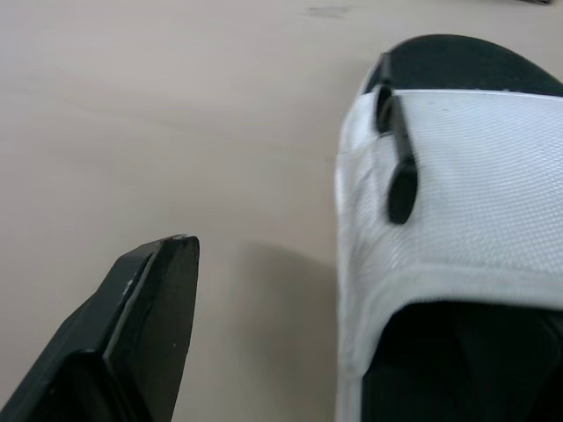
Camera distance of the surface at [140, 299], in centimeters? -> Roughly 6.4 cm.
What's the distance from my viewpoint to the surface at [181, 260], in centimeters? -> The surface at [181, 260] sits about 8.5 cm away.
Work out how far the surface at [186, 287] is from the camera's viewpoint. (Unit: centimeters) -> Estimated at 9.0 cm.
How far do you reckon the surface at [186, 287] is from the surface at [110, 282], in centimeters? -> The distance is about 2.5 cm.
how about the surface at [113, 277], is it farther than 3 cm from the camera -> yes
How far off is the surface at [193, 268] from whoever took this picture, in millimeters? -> 99 mm.
